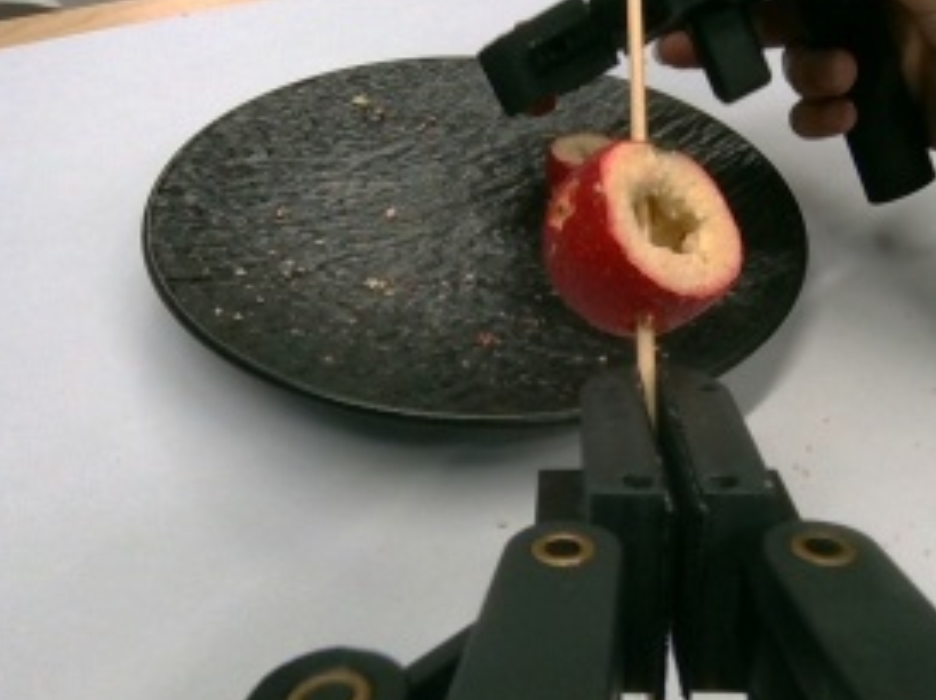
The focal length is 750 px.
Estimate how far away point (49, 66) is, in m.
0.327
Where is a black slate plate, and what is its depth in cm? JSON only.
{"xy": [344, 217], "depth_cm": 24.7}
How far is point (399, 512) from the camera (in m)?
0.183
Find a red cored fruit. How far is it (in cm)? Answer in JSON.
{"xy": [639, 231], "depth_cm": 9.6}
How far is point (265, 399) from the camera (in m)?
0.204
